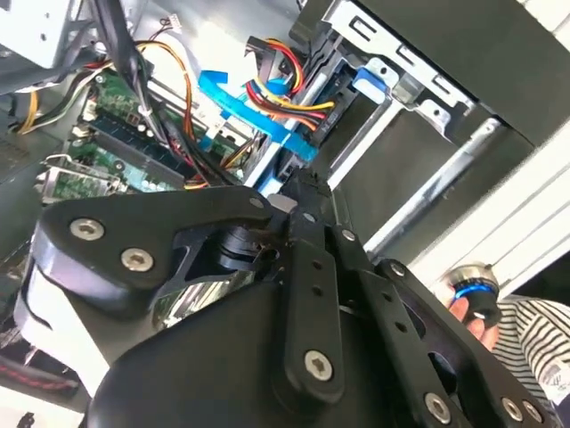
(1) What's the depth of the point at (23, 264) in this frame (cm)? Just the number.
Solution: 38.8
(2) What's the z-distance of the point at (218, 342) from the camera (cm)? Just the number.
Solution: 6.6
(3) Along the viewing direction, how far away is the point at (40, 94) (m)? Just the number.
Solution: 0.327
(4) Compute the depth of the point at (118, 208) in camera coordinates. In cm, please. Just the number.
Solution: 8.1
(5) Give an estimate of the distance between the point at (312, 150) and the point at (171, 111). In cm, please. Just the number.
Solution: 19.6
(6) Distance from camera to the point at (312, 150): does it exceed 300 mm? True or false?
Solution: False
